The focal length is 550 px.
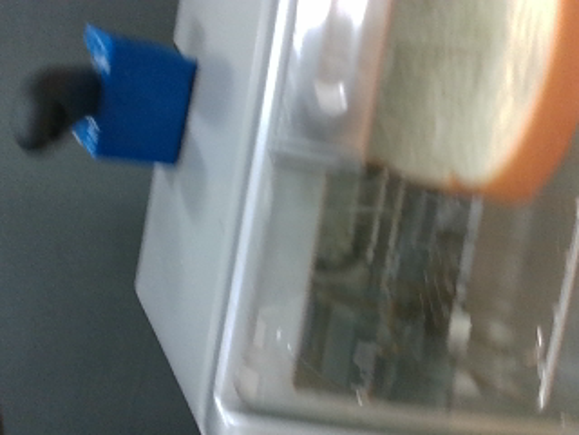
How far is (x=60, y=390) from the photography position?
0.60m

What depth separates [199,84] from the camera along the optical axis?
24.3 centimetres

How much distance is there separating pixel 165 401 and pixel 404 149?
1.666 ft

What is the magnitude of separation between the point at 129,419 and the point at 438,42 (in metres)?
0.57

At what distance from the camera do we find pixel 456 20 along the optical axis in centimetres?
23.1

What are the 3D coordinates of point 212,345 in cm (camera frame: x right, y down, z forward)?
(-2.9, 4.3, 18.4)

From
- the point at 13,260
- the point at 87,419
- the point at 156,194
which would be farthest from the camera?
the point at 87,419

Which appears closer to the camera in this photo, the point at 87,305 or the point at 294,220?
the point at 294,220

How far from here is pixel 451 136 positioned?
0.741 ft

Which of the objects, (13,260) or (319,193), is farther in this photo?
(13,260)

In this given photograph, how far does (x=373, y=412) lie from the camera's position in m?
0.18

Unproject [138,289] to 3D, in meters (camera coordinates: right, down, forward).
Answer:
(-0.097, 0.044, 0.335)

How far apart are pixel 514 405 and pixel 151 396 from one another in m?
0.52

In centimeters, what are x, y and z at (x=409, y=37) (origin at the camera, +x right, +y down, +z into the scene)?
(5.2, -8.4, 26.1)

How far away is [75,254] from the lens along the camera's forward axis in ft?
1.76

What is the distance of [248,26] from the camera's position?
0.19 metres

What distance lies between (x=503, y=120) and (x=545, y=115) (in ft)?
0.05

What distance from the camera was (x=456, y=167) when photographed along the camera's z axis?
22.1 centimetres

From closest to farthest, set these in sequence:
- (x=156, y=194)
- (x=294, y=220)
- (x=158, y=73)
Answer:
1. (x=294, y=220)
2. (x=158, y=73)
3. (x=156, y=194)

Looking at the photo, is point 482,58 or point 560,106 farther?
point 482,58

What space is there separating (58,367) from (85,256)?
0.13 m

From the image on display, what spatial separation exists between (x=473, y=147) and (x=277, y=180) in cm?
8.7

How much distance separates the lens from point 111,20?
459 mm
